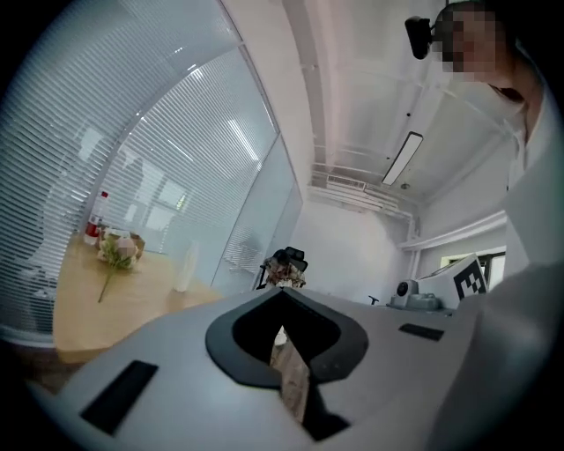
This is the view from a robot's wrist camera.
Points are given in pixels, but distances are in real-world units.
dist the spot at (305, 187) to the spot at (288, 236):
4.2 feet.
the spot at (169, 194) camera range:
2.1 feet.
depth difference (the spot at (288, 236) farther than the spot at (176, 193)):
7.7 feet.
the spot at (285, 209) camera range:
7.7 feet.
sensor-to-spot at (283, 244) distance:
9.3 feet.
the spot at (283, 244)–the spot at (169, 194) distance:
7.8 feet.
